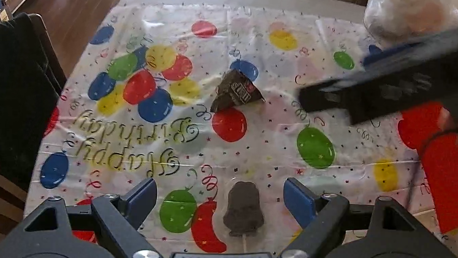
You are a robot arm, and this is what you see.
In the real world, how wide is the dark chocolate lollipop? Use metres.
roughly 0.033 meters
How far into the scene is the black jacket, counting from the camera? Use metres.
roughly 0.367 meters
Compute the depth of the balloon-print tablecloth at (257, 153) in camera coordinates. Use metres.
roughly 0.270 meters
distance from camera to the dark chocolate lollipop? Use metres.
roughly 0.231 meters
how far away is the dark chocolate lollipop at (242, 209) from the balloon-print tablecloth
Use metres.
roughly 0.066 meters
